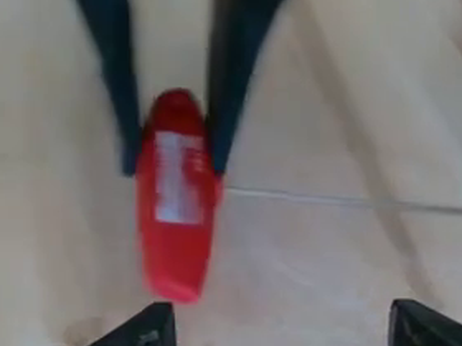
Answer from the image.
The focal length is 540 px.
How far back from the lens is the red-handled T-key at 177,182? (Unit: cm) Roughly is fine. Somewhere near 17 centimeters.
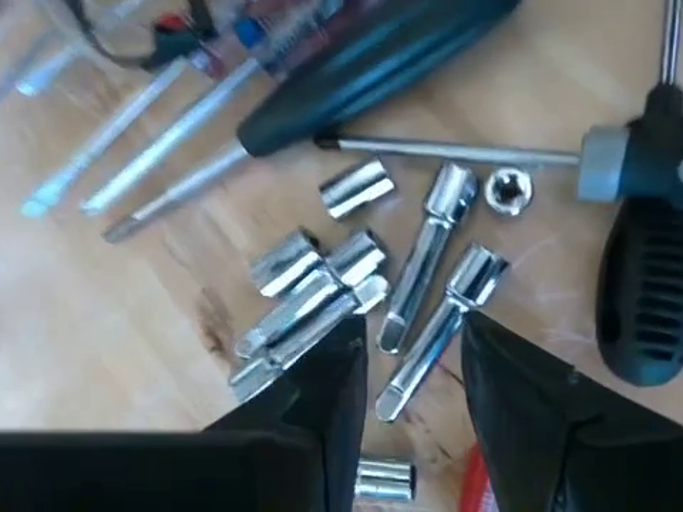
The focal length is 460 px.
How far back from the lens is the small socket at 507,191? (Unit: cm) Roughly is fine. Somewhere near 16 centimeters.
